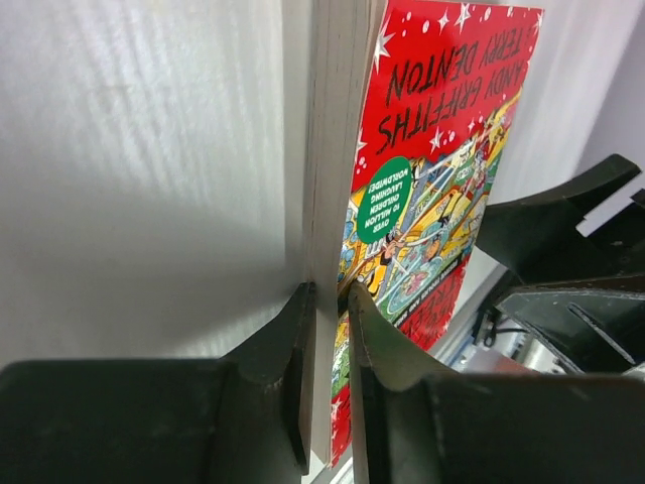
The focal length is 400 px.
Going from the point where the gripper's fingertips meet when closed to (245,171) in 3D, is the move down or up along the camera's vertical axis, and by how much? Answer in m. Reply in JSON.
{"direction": "up", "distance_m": 0.037}

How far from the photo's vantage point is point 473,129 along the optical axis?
0.161 m

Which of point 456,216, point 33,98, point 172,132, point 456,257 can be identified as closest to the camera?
point 33,98

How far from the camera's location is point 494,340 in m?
0.502

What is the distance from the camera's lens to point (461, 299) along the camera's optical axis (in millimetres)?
386

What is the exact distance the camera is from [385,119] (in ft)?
0.354

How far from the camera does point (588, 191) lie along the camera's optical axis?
248mm

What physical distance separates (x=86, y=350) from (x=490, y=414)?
0.278ft

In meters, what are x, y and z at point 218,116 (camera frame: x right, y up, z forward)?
(-0.024, 0.028, 0.086)

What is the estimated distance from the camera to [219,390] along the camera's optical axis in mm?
36

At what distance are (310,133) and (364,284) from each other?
58 mm

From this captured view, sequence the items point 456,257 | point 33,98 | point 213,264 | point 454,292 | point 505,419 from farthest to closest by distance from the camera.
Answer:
point 454,292
point 456,257
point 213,264
point 33,98
point 505,419

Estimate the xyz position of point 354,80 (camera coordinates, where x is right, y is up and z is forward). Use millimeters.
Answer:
(6, 39, 95)

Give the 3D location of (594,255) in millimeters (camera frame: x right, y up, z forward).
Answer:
(170, -8, 248)

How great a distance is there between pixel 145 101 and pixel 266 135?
0.033 meters

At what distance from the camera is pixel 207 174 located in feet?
0.297

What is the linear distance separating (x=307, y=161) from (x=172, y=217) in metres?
0.042

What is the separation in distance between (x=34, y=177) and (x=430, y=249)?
153 mm

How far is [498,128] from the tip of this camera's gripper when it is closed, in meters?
0.114

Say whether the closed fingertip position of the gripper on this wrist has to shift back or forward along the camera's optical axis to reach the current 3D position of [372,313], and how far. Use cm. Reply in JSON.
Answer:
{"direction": "back", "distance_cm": 3.9}

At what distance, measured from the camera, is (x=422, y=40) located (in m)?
0.105

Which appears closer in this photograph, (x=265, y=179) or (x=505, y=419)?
(x=505, y=419)

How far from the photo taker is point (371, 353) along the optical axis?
3.24 inches

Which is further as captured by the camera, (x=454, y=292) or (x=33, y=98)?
(x=454, y=292)

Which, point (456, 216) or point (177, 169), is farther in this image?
point (456, 216)

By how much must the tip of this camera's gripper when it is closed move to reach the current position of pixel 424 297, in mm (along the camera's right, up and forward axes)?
(50, -10, 57)

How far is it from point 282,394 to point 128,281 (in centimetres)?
4.9
